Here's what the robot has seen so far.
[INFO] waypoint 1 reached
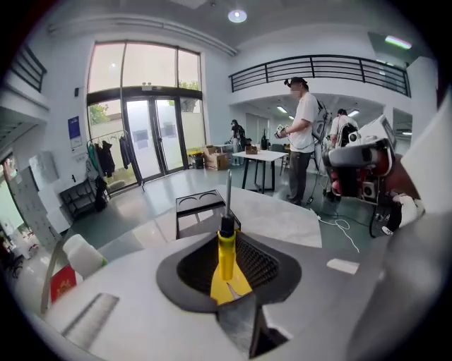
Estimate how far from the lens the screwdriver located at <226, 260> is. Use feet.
0.4
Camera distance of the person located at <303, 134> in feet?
3.3
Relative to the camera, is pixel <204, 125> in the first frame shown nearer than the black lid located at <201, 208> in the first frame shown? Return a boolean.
false
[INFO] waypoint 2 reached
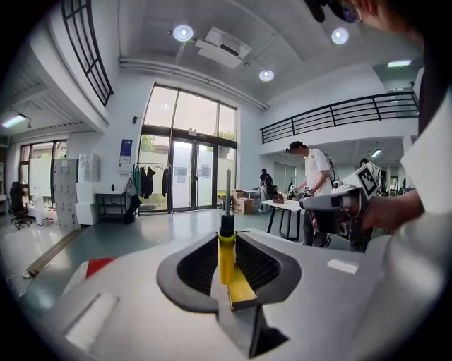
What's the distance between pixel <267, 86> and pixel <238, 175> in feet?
14.6
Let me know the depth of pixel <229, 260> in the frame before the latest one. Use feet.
0.4
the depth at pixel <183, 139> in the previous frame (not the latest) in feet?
10.6
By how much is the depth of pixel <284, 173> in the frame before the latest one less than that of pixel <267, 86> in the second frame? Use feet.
3.1
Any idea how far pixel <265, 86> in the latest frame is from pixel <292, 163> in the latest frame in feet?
15.2
